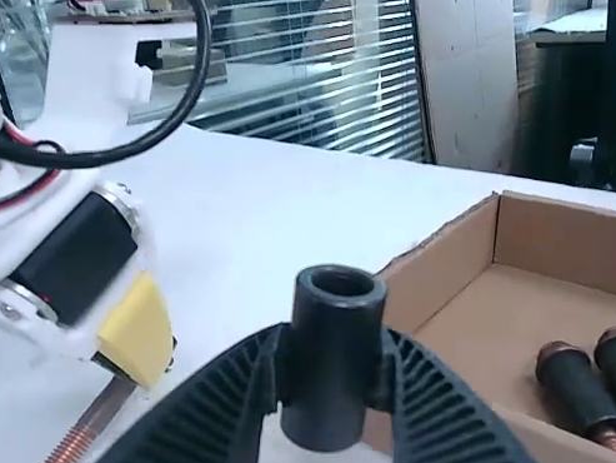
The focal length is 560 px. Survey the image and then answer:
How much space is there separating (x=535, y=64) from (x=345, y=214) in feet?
3.93

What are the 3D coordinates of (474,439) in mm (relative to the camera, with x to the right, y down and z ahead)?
(26, 33, 87)

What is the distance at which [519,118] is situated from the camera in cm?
133.5

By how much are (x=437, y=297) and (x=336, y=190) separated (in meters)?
0.21

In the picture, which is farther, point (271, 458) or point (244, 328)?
point (244, 328)

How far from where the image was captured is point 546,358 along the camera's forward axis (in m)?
0.21

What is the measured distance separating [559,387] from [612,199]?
0.732 feet

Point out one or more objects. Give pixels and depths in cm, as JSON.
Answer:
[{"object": "short black tubular sleeve", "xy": [336, 354], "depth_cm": 11.2}]

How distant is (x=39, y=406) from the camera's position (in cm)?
25.1

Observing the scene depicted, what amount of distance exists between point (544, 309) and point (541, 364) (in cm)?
5.3

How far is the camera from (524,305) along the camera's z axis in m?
0.27

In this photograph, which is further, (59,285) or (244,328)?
(244,328)

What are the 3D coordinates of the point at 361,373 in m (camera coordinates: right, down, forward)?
(0.011, 0.029, 0.115)

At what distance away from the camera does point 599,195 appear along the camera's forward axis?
1.268 feet

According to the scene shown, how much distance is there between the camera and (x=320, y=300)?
0.11m

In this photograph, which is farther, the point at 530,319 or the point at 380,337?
the point at 530,319

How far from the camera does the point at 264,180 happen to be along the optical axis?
0.50 meters

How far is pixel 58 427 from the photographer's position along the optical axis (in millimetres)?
236
